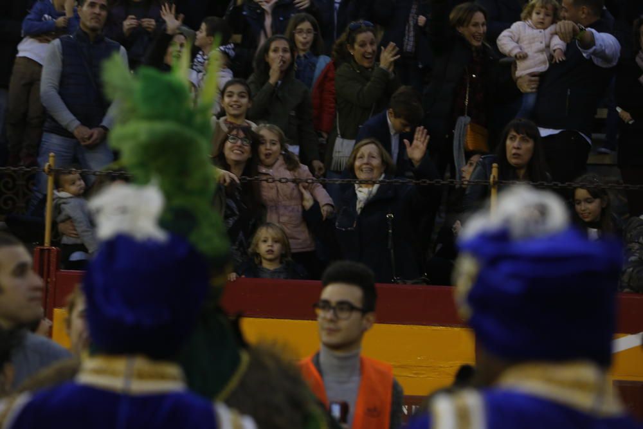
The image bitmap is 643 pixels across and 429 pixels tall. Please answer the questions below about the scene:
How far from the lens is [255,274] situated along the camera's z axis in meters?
17.0

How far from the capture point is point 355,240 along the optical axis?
1681cm

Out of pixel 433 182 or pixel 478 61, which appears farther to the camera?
pixel 478 61

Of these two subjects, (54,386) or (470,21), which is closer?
(54,386)

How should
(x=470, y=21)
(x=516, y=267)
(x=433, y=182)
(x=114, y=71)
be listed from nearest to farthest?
1. (x=516, y=267)
2. (x=114, y=71)
3. (x=433, y=182)
4. (x=470, y=21)

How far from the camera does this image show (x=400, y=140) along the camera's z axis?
18.6 meters

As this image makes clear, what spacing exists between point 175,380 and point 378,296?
34.4 ft

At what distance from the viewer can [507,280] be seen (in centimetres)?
541

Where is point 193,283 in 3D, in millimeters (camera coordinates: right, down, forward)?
(-311, 167, 6066)

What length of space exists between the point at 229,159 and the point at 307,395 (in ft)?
33.2

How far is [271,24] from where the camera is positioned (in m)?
21.8

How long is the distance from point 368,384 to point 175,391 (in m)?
5.52

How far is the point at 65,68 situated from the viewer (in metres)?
19.3

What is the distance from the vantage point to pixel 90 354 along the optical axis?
247 inches

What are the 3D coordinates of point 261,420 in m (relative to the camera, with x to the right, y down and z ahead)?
(-0.17, 0.57, 6.87)

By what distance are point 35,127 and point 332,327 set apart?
29.8 feet

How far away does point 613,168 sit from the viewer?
22531 mm

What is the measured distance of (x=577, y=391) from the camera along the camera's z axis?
5.40 metres

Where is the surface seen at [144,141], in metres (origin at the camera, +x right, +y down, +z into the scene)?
(-0.45, -0.19, 6.45)

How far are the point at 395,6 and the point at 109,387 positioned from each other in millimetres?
15972

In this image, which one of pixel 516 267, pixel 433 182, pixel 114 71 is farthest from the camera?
pixel 433 182

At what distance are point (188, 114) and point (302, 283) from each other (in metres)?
9.97

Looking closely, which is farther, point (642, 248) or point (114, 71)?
point (642, 248)
